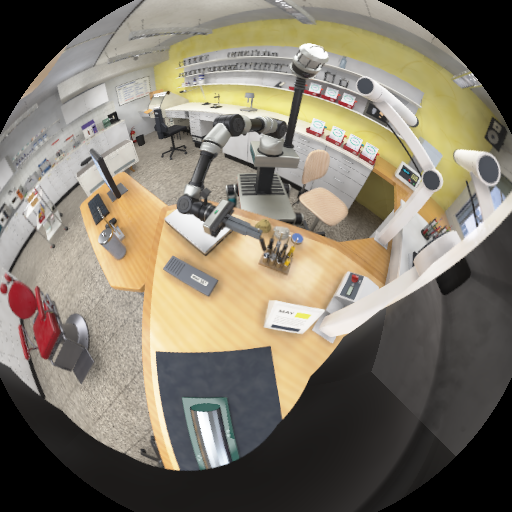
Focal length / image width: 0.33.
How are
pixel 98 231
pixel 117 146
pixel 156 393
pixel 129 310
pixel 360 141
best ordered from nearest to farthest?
pixel 156 393 → pixel 98 231 → pixel 129 310 → pixel 360 141 → pixel 117 146

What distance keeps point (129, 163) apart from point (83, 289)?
233.7 centimetres

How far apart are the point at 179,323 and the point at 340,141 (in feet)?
7.437

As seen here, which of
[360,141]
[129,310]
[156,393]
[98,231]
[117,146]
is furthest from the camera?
[117,146]

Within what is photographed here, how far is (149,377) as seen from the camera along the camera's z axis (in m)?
0.402

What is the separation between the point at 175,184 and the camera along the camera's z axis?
222.7 centimetres

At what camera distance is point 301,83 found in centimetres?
55.5

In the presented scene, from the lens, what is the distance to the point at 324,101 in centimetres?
153.6

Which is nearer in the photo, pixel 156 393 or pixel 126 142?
pixel 156 393

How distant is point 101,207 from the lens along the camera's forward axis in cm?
93.7

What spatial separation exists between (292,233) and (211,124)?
10.297 feet

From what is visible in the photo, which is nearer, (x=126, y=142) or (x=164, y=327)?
(x=164, y=327)

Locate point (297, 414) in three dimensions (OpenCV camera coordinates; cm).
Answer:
(0.4, 1.7, 1.2)

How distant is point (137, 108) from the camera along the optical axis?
2.709 meters

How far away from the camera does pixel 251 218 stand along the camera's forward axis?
0.779 meters

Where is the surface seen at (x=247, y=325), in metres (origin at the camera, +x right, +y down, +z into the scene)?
(-0.029, 0.233, 0.541)

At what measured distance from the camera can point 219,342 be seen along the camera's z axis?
0.503m

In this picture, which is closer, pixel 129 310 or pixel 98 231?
pixel 98 231

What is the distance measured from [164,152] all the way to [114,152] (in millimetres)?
1048

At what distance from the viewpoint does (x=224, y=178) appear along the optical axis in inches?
92.14

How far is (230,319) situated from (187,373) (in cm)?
24.4

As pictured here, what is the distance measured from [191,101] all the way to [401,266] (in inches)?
186.46

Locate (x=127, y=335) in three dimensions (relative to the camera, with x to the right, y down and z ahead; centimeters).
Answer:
(-121.0, 74.8, 116.6)
